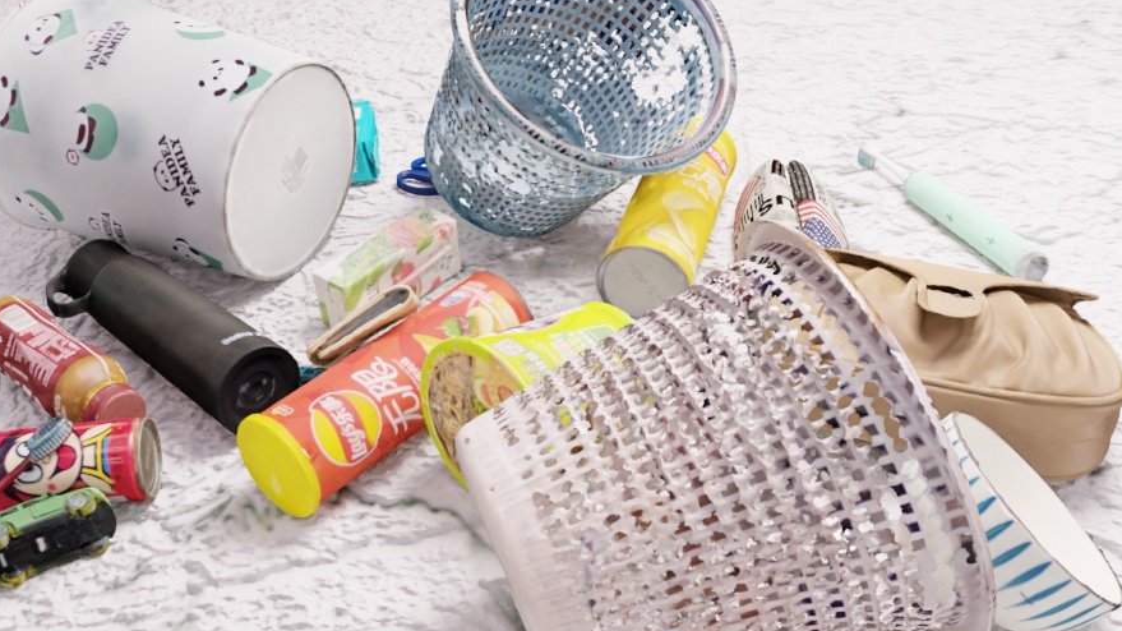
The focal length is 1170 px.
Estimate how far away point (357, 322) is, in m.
0.811
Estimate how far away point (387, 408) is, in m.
0.745
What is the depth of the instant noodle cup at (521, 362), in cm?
73.8
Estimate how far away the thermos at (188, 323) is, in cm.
87.2
